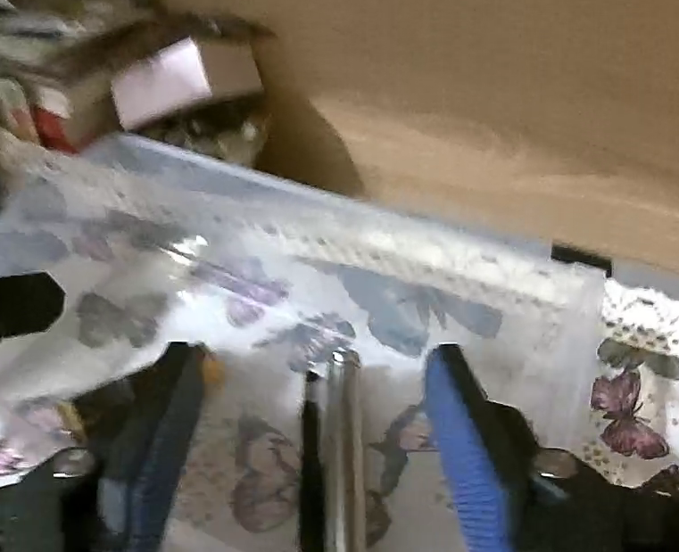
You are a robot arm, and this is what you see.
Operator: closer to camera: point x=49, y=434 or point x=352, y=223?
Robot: point x=49, y=434
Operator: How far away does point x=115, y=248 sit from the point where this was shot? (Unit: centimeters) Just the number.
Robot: 31.7
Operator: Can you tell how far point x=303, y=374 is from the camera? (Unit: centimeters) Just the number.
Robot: 26.2
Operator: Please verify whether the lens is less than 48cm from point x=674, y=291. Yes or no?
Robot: yes
